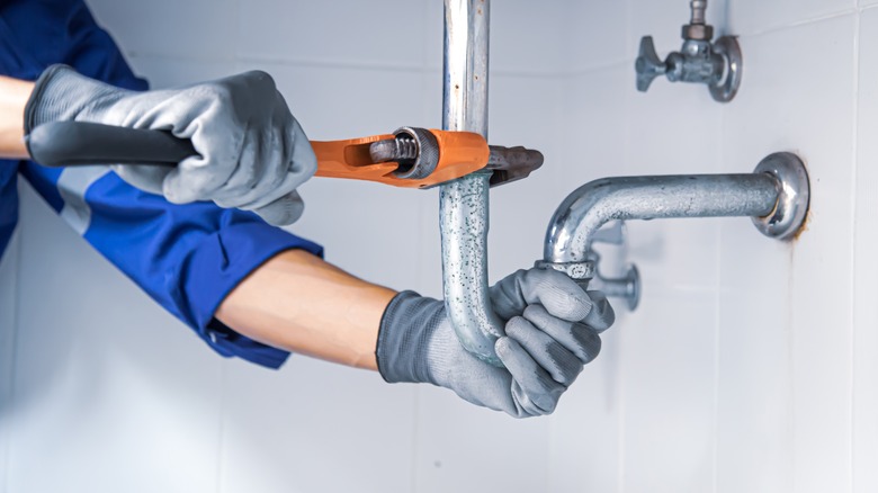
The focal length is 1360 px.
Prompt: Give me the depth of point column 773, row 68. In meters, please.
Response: 1.050

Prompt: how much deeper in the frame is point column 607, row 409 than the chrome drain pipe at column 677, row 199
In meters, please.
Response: 0.422

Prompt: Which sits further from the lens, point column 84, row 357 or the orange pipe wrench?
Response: point column 84, row 357

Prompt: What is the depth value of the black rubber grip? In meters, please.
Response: 0.703

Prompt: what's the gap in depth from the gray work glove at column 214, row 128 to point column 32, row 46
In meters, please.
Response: 0.465

